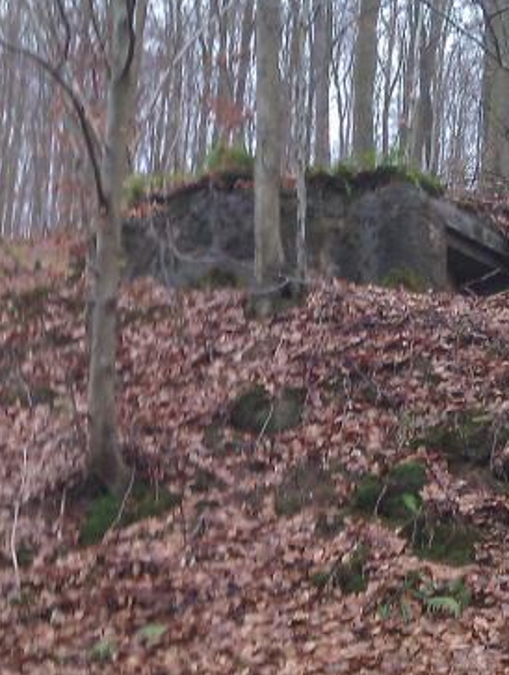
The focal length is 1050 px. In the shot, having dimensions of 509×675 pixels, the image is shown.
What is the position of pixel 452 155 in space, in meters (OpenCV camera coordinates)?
(3.99, -3.67, 21.11)

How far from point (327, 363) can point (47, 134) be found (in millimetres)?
18116

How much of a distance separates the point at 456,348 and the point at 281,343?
1723mm

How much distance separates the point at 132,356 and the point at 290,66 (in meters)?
4.14

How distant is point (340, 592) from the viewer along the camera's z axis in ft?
22.4

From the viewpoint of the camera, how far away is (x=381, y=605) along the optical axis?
21.6 ft

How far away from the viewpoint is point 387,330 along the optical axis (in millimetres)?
9614

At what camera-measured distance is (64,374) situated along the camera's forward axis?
10.4 m

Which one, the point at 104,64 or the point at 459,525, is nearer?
the point at 459,525

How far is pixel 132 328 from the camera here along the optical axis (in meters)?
11.0

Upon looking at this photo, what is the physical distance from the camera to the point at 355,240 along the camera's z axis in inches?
470

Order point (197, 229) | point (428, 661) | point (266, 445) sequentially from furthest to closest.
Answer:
point (197, 229), point (266, 445), point (428, 661)

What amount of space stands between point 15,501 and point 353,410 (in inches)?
111

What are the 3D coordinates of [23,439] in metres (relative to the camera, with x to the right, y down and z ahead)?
(-2.02, 0.90, 9.39)

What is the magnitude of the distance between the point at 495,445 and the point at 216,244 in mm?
5565

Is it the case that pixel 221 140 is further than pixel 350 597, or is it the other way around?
pixel 221 140

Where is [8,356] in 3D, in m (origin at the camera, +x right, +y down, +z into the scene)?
(-2.50, 0.19, 10.96)

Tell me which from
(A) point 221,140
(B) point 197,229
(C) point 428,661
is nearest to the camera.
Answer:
(C) point 428,661

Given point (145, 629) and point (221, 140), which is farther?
point (221, 140)

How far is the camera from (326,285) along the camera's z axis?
10.7 meters

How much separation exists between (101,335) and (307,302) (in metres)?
2.89

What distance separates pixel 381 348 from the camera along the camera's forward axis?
9.32 m

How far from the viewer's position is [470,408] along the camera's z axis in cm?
822
